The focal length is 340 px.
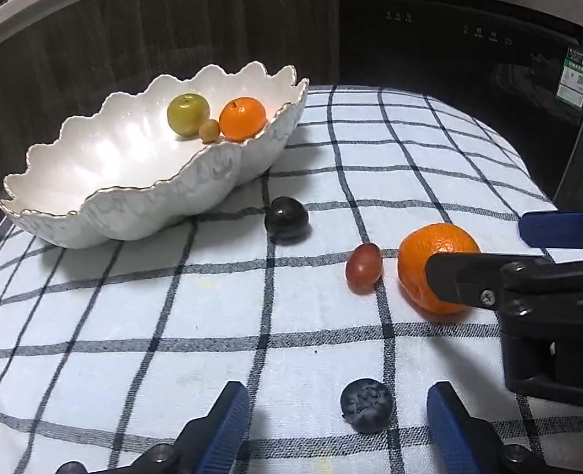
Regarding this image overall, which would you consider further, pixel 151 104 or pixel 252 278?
pixel 151 104

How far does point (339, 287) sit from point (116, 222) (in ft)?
0.437

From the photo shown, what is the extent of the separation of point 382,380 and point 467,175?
19.6 centimetres

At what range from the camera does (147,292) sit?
7.65 inches

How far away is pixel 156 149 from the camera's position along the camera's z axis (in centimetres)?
35.0

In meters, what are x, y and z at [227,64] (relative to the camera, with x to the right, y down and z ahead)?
(-0.155, -0.399, 0.700)

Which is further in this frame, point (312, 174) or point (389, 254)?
point (312, 174)

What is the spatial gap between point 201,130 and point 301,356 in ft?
0.848

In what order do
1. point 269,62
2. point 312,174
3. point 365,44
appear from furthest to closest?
point 269,62 > point 365,44 > point 312,174

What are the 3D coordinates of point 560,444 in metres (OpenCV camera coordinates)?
(0.112, 0.083, 0.088)

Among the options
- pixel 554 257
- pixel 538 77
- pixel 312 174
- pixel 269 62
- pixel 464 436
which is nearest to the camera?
pixel 464 436

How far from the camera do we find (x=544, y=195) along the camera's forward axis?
0.224 metres

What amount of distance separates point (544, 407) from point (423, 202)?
0.524ft

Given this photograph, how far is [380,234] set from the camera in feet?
0.678

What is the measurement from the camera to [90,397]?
14.0 cm

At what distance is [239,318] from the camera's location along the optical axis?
0.559 feet

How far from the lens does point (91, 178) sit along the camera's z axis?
315 millimetres

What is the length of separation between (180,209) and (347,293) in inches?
4.47

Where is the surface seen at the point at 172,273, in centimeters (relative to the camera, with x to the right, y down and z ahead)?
(-7.6, 2.1, 20.4)

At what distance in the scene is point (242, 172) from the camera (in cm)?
22.2

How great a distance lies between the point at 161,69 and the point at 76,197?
18.70 inches

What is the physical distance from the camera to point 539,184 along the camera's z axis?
0.433 metres

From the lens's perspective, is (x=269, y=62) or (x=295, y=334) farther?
(x=269, y=62)
